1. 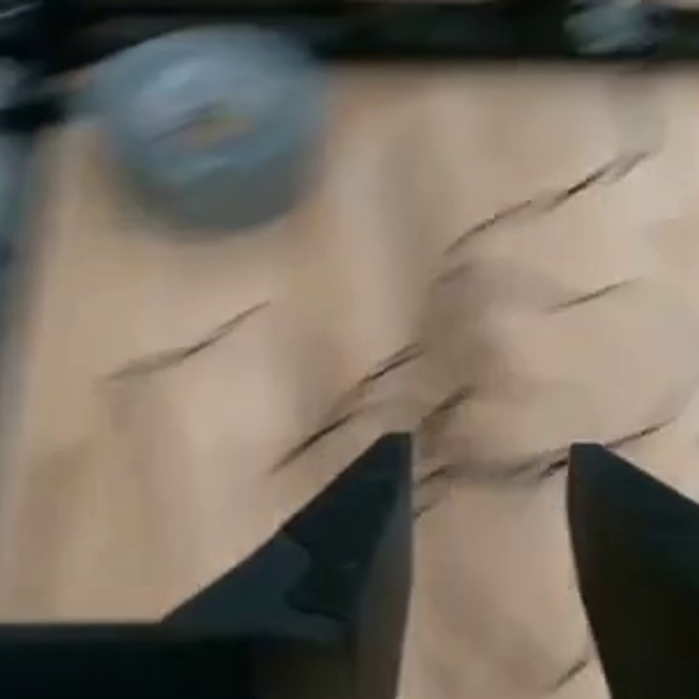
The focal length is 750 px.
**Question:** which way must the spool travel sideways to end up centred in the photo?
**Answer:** right

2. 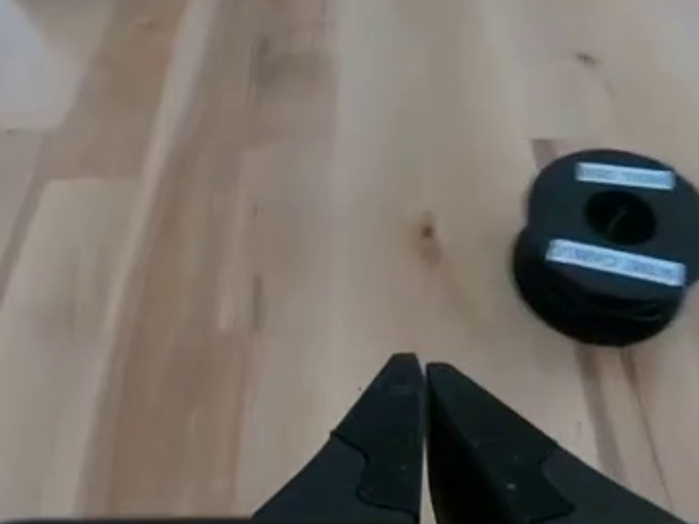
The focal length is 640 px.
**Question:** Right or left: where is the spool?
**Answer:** right

